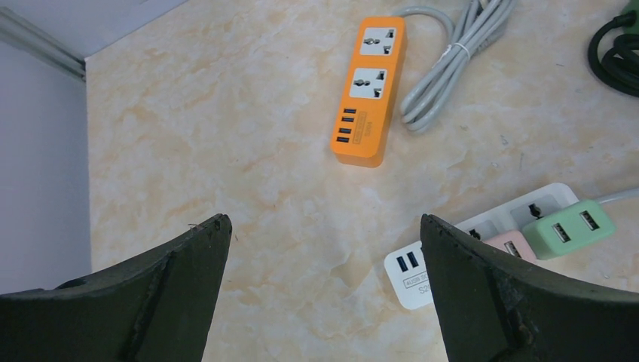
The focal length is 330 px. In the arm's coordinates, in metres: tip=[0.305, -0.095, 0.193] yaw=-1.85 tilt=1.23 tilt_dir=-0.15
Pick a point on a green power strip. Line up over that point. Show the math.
Green power strip: at (573, 228)
Spot straight below the gripper: (385, 261)
Error right in the picture ≈ 0.130 m
Error up in the picture ≈ 0.009 m
Picture right, in the arm's axes = (cos(yaw), sin(yaw)) = (cos(-1.85), sin(-1.85)) = (-0.276, -0.961)
Picture up, in the arm's axes = (-sin(yaw), cos(yaw)) = (0.961, -0.276)
Move = error right · picture right + error up · picture up = 0.130 · (-0.276, -0.961) + 0.009 · (0.961, -0.276) = (-0.027, -0.127) m
Goal = tip + move = (0.305, -0.095) + (-0.027, -0.127) = (0.278, -0.222) m
Distance to move = √((-0.027)² + (-0.127)²) = 0.130 m
Lined up before the move (within 0.02 m)? 0.130 ≥ 0.02, so no
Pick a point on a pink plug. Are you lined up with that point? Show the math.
Pink plug: at (511, 243)
Spot straight below the gripper: (385, 261)
Error right in the picture ≈ 0.094 m
Error up in the picture ≈ 0.002 m
Picture right, in the arm's axes = (cos(yaw), sin(yaw)) = (cos(-1.85), sin(-1.85)) = (-0.276, -0.961)
Picture up, in the arm's axes = (-sin(yaw), cos(yaw)) = (0.961, -0.276)
Move = error right · picture right + error up · picture up = 0.094 · (-0.276, -0.961) + 0.002 · (0.961, -0.276) = (-0.024, -0.091) m
Goal = tip + move = (0.305, -0.095) + (-0.024, -0.091) = (0.281, -0.186) m
Distance to move = √((-0.024)² + (-0.091)²) = 0.094 m
Lined up (within 0.02 m)? 0.094 ≥ 0.02, so no
